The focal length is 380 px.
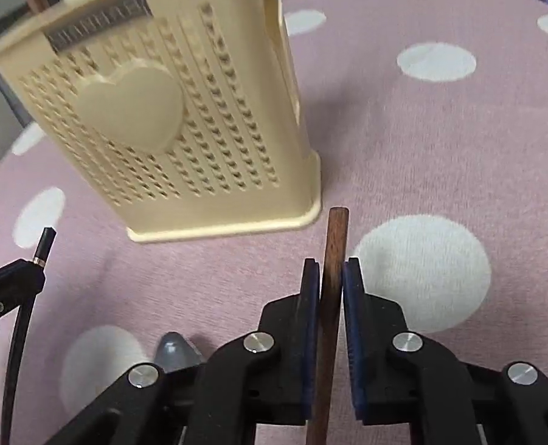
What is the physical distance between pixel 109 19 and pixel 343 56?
25.3cm

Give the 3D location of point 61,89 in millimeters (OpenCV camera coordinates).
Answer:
(-101, -57, 145)

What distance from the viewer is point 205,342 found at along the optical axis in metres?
0.19

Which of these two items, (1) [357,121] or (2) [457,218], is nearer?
(2) [457,218]

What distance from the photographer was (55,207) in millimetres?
303

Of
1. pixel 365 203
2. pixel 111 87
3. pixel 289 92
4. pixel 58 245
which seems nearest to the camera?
pixel 111 87

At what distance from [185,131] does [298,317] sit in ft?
0.35

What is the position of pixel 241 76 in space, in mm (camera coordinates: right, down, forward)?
(-14, -56, 138)

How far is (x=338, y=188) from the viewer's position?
0.23 meters

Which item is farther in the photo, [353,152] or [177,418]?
[353,152]

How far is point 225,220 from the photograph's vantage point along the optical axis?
8.67 inches

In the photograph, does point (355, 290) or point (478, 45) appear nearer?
point (355, 290)

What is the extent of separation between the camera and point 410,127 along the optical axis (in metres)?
0.24

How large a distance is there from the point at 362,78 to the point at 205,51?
198 mm

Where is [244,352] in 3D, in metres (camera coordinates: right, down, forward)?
(-0.007, 0.028, 0.077)

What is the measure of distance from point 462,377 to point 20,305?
204 mm

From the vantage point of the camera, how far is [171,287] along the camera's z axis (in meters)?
0.21

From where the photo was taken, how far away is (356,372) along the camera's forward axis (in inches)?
2.85

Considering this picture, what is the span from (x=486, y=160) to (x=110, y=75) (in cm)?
21.4

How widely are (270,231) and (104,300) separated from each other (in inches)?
4.71

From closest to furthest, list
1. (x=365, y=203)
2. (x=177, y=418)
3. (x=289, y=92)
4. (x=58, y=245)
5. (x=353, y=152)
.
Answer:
(x=177, y=418) < (x=289, y=92) < (x=365, y=203) < (x=353, y=152) < (x=58, y=245)

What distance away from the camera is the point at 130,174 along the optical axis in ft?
0.64

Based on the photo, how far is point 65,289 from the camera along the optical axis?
23.9 centimetres
